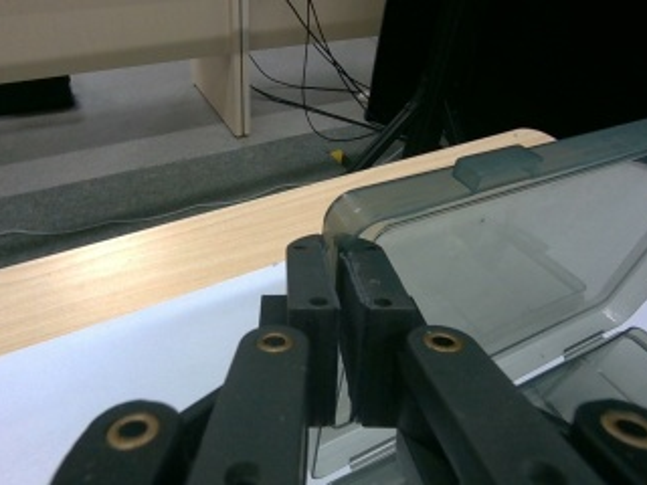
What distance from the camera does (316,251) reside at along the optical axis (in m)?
0.103

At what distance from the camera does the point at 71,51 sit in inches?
47.92

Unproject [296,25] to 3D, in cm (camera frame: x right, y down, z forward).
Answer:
(-9.3, -73.1, 146.8)

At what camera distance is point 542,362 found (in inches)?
9.04

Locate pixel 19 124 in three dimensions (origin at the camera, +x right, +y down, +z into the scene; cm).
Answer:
(-114.6, -44.6, 156.9)

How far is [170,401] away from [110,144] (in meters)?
1.548

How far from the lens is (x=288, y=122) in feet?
5.840

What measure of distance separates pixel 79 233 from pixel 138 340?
1.114m

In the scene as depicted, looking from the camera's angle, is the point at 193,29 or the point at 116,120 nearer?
the point at 193,29

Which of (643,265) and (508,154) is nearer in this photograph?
(508,154)

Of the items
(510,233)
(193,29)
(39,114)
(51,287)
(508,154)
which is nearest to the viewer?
(508,154)

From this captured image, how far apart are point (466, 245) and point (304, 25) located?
145.7 cm

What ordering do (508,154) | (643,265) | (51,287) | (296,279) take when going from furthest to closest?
(51,287)
(643,265)
(508,154)
(296,279)

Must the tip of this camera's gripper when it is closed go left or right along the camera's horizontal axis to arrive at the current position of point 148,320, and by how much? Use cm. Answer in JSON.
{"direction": "left", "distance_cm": 11.1}

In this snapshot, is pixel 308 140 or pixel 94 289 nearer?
pixel 94 289

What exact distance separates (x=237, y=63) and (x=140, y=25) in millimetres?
331

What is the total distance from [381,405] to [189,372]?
191 mm

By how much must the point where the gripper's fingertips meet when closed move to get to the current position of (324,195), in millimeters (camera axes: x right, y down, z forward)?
(-2, -52, 299)

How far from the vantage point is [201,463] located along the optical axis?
4.8cm

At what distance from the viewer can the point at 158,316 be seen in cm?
27.0

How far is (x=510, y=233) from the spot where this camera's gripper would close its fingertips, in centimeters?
9.1

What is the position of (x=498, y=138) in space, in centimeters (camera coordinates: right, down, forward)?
(20.2, -12.1, 52.3)

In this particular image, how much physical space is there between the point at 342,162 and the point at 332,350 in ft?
5.095

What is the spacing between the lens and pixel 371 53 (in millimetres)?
2283

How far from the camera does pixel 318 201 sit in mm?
405

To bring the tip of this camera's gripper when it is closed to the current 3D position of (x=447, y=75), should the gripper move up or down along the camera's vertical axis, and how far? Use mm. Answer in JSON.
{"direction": "up", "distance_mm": 474}

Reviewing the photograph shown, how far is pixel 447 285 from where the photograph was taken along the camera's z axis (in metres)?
0.175
